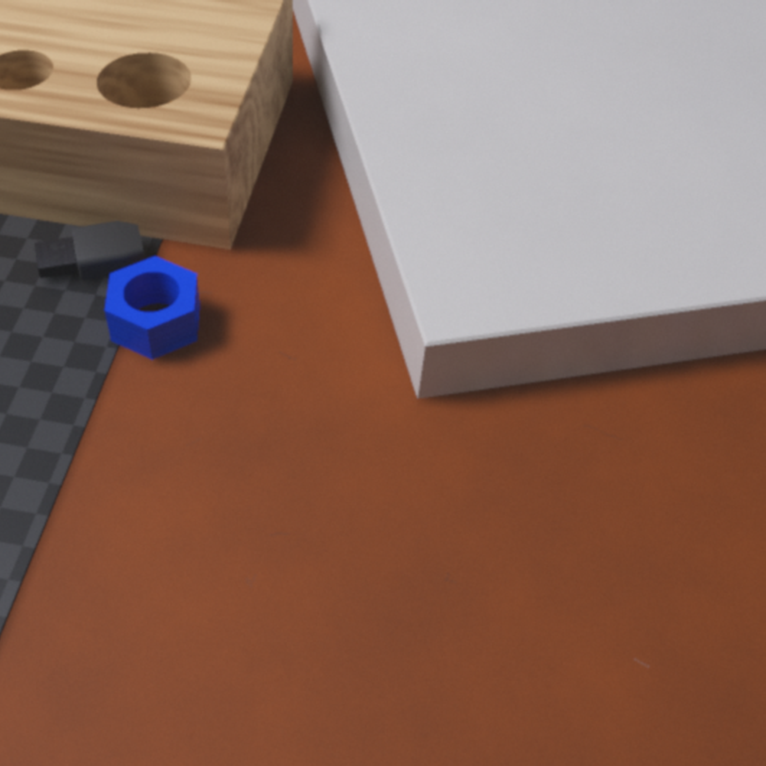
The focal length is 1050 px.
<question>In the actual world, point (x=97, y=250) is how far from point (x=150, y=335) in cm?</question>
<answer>4.1 cm</answer>
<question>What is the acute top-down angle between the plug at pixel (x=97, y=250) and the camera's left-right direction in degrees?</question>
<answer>16 deg</answer>
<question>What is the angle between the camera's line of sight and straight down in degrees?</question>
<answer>39 deg</answer>
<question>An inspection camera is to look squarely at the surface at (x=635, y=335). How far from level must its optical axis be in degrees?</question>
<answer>0 deg</answer>
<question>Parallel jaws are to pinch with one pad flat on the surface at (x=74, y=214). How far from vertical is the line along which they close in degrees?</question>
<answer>90 deg</answer>
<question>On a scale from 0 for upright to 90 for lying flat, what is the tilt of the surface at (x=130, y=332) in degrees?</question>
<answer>0 deg</answer>
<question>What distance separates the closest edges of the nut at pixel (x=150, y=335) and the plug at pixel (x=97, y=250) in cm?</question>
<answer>0.9 cm</answer>
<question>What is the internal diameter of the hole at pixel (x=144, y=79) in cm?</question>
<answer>2.9 cm</answer>
